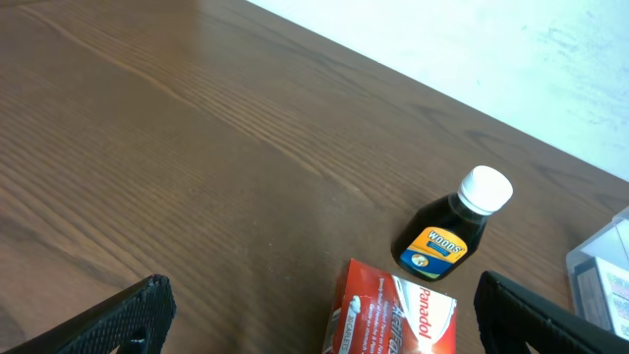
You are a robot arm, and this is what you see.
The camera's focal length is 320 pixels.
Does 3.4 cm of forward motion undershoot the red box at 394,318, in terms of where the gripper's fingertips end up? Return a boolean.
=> true
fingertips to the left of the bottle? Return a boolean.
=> true
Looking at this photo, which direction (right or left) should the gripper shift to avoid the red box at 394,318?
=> left
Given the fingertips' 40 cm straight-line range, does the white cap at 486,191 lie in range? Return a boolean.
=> true
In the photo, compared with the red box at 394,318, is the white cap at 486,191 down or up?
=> up
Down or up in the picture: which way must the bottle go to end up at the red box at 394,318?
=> down
